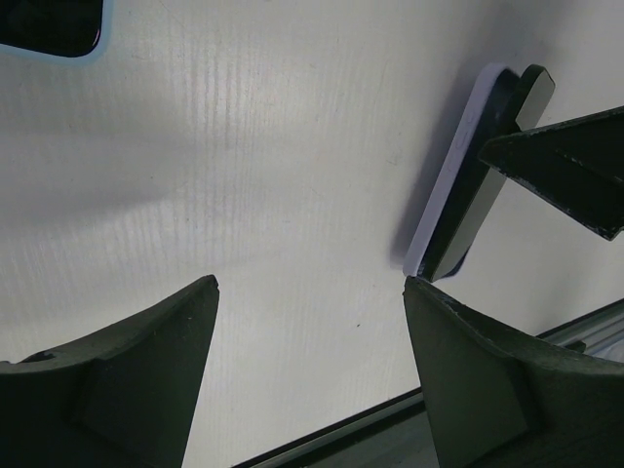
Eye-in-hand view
The off-center distance of the phone located at (61, 31) from the gripper centerline is 8.2 cm to the left.
The fingertips would draw even with the phone located at (61, 31) after a forward move of 5.2 cm.
